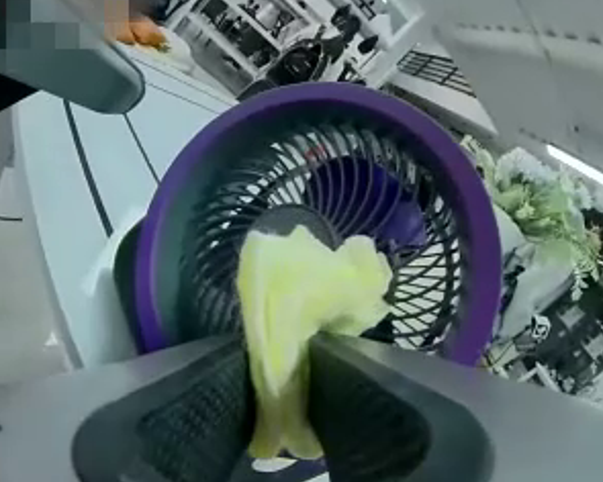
What's the depth of the cloth seen at (301, 309) in this frame? Roughly is fine.
0.10 m
Taking depth into account, what's the distance between the fan seen at (323, 197) and the cloth seen at (301, 309)? Roughly is fine.
0.06 m
I need the actual distance from the spot at (70, 274) to the spot at (346, 313), not the on-screen one. Roughly is fine.
0.18 m
The spot at (559, 94) or the fan seen at (323, 197): which one is nearer the camera?
the fan seen at (323, 197)
Distance of the spot at (146, 170) from the lens? Roughly is fine.
0.30 m
Find the distance between the spot at (366, 123) and the camera. Roughly is fine.
0.13 m
What's the camera depth reading for the spot at (70, 274)? Roughly is fine.
0.18 m
